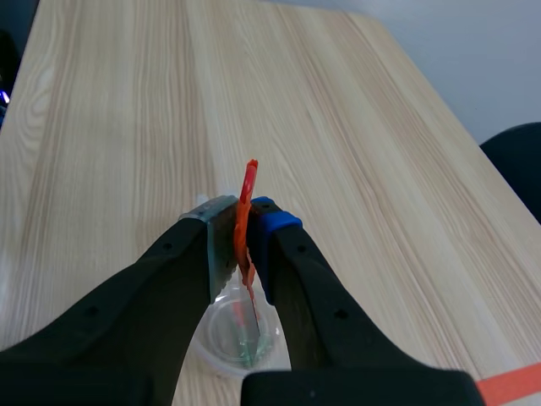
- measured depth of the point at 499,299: 33.7 cm
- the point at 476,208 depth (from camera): 40.9 cm
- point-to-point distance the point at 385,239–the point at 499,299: 12.9 cm
